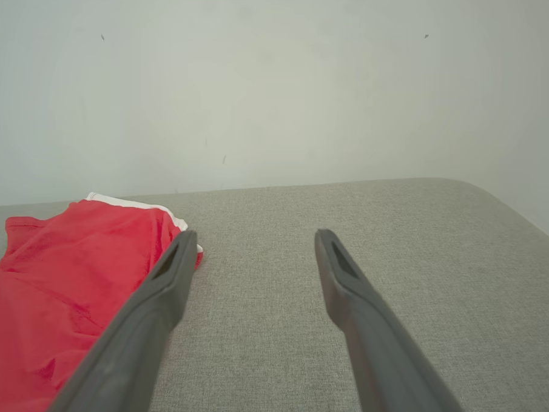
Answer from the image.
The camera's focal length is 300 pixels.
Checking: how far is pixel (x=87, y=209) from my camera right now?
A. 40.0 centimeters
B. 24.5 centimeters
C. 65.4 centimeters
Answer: A
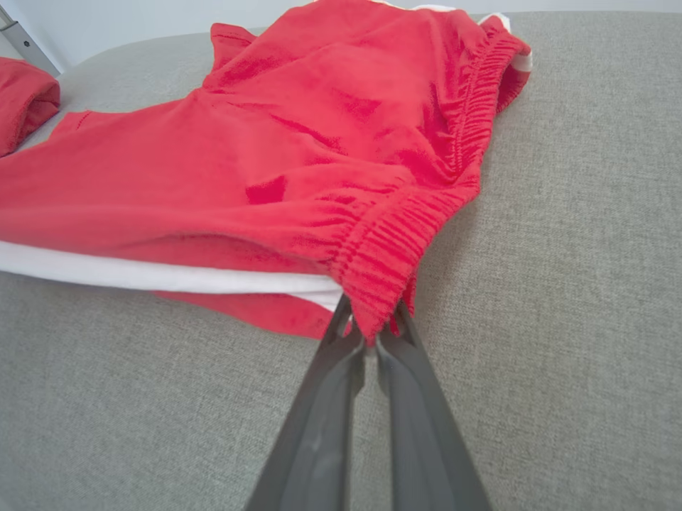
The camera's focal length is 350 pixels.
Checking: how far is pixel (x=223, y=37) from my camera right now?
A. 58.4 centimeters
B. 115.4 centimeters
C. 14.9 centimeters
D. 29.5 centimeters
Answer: D
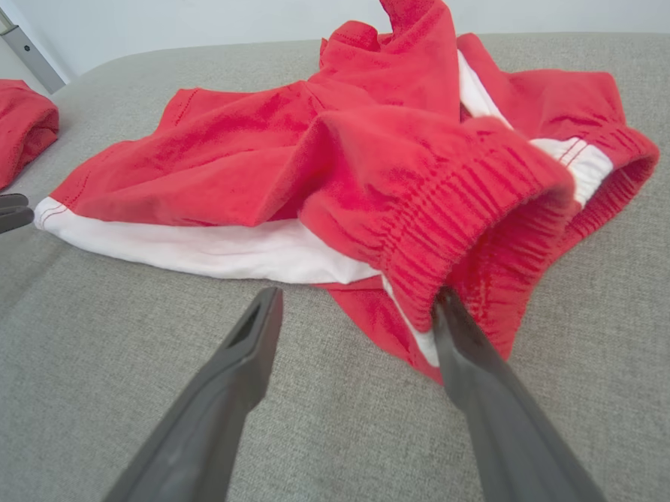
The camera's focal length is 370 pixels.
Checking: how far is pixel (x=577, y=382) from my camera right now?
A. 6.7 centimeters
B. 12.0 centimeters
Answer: B
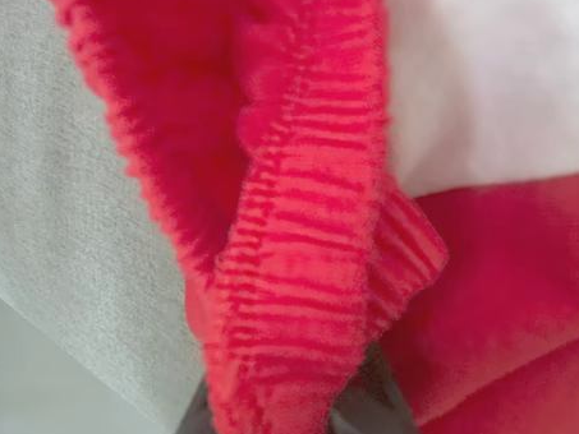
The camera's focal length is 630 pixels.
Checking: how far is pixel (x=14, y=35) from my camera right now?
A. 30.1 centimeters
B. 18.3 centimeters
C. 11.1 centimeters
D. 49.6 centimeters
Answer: A
